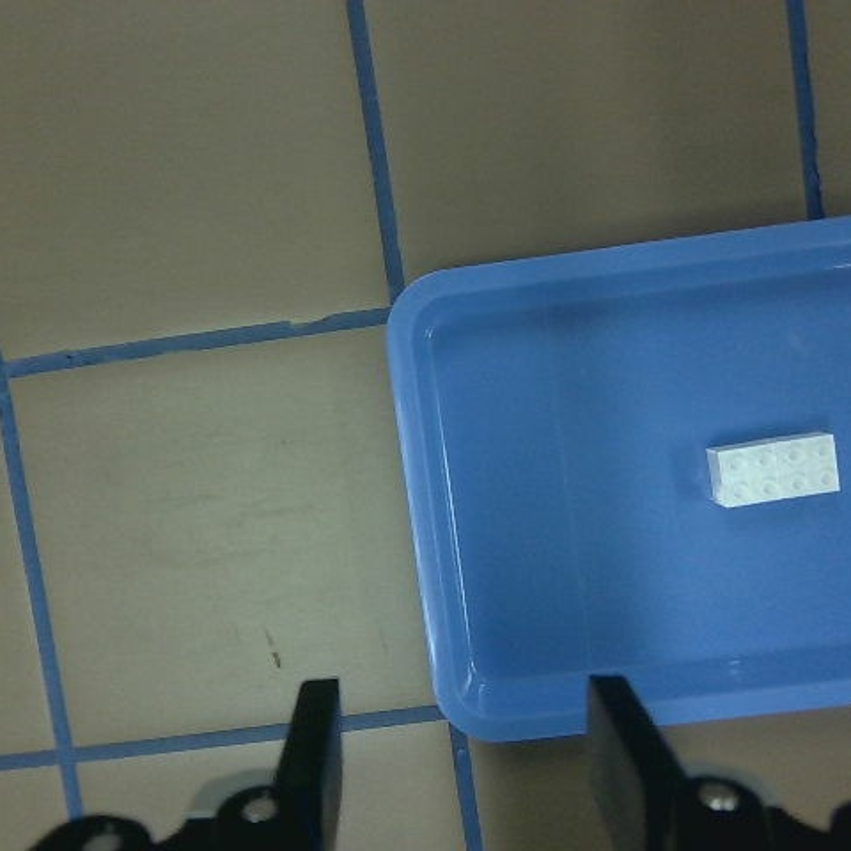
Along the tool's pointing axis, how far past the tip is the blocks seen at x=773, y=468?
Moving straight along its axis, the tool tip reaches the level of the blocks seen at x=773, y=468 after 0.297 metres.

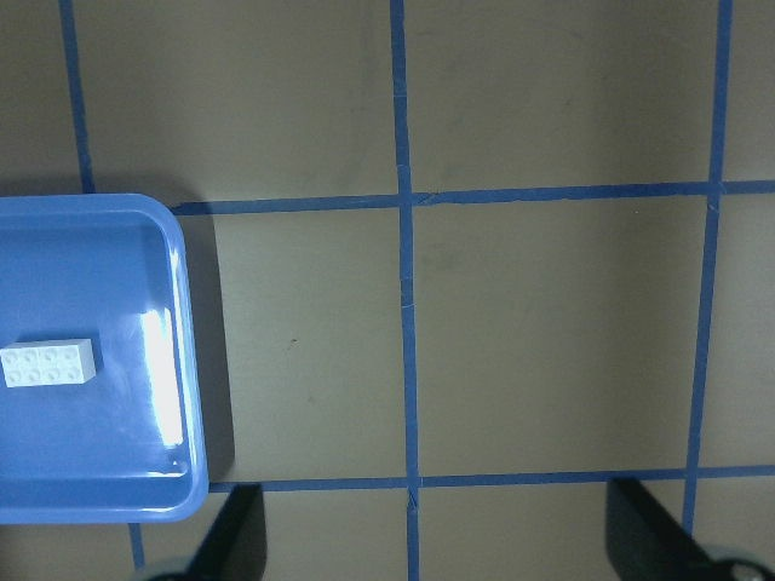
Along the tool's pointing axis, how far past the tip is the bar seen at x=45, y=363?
Moving straight along its axis, the tool tip reaches the level of the bar seen at x=45, y=363 after 0.280 metres.

